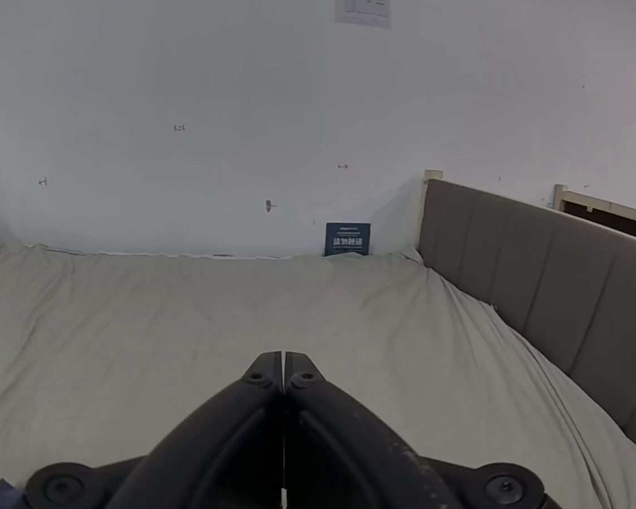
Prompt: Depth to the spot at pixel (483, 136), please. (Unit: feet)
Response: 3.9 ft.

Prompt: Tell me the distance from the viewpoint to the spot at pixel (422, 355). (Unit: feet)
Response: 2.0 ft.

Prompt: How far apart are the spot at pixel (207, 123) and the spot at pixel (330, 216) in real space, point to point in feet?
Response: 1.9 ft.

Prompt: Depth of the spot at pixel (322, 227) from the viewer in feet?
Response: 4.0 ft.

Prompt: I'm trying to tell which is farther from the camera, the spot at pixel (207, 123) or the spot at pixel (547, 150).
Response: The spot at pixel (547, 150).

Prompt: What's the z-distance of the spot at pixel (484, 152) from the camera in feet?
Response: 4.0 ft.

